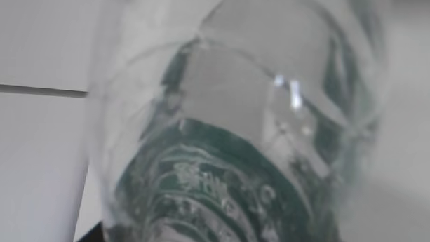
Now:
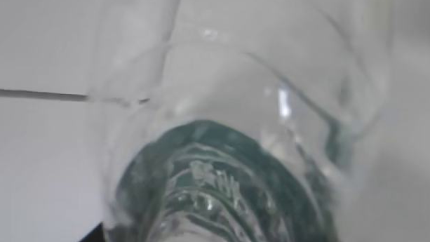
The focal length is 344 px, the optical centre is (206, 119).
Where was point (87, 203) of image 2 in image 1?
[24, 206]
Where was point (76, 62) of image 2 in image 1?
[8, 48]
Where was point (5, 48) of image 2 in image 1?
out of view
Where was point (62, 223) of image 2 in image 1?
out of view
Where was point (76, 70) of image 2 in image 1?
[8, 57]
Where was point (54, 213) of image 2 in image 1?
out of view
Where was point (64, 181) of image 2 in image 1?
out of view
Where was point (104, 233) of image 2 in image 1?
on the gripper
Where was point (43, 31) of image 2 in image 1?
out of view
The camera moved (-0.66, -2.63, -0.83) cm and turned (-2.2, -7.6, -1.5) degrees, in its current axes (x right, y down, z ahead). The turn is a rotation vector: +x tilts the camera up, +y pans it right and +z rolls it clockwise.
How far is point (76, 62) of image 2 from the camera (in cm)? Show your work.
Match in image 1: (8, 48)
Lens distortion: small
Corrected for the turn = (8, 48) rotated by (2.2, 7.6, 1.5) degrees = (65, 35)
Disparity in y = 35 − 62 = -27 px
Pixels from centre = 35 − 119 = -84 px
Depth = (focal length × move down − pixels from centre × move ahead) ÷ disparity = (344 × (-2.63) − (-84) × (-0.83)) ÷ (-27) = (-904.72 − 69.72) ÷ (-27) = -974.44 ÷ (-27) = 36.1 cm
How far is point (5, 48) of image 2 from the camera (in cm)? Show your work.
Match in image 1: out of view, so can't triangulate
Depth by eye ≈ 31.5 cm
